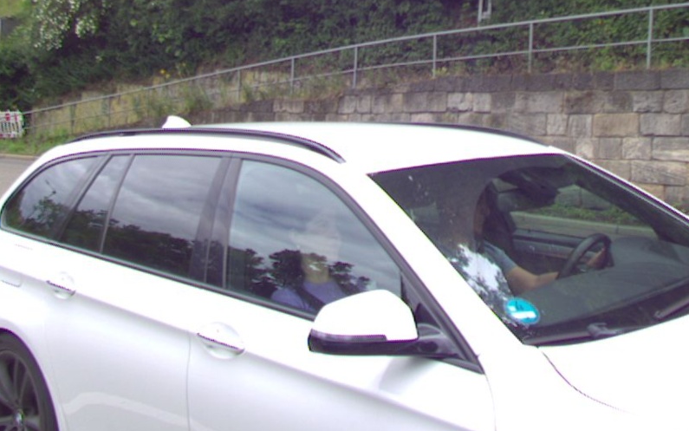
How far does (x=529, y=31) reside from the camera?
1436 cm

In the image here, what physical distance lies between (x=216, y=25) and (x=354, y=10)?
4.89 meters

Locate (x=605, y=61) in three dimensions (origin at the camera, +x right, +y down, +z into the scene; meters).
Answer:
(4.12, -2.35, 13.25)

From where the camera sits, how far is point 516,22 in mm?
14690

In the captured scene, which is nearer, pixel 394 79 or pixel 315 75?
pixel 394 79

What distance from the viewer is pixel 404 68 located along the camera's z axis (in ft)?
54.4

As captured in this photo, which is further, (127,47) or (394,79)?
(127,47)

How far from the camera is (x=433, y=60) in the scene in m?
16.2

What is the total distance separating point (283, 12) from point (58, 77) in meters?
10.9

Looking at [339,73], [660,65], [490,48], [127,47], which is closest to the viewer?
[660,65]

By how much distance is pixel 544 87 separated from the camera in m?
12.2

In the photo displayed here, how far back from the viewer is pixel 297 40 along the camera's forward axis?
19428 mm

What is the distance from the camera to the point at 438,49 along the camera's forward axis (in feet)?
52.5

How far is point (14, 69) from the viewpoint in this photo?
29.2 meters

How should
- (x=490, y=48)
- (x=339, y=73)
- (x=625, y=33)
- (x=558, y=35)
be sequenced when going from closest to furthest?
(x=625, y=33), (x=558, y=35), (x=490, y=48), (x=339, y=73)

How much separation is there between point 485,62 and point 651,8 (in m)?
4.04

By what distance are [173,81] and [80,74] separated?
4818 millimetres

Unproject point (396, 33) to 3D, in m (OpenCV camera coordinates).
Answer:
(1.06, -3.54, 16.98)

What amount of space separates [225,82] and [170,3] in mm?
2499

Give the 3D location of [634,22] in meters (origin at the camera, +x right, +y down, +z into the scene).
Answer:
(4.43, -2.84, 12.70)

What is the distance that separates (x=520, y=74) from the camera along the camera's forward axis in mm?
14562

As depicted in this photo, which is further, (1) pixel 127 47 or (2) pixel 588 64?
(1) pixel 127 47

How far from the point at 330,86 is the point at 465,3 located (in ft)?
10.2
